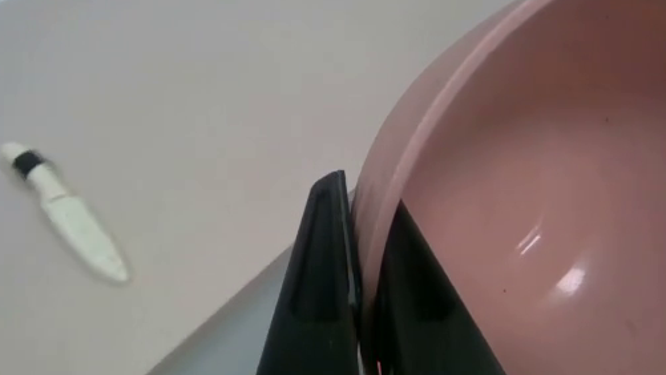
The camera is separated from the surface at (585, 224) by 152 mm.
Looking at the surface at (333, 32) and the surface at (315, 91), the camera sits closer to the surface at (315, 91).
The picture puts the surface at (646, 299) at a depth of 148 mm.
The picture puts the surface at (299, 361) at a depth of 67 mm.
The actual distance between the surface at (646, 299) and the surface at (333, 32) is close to 486 mm.
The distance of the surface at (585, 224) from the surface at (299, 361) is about 127 mm.
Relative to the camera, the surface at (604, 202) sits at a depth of 151 mm.
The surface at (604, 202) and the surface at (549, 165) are 24 mm apart.
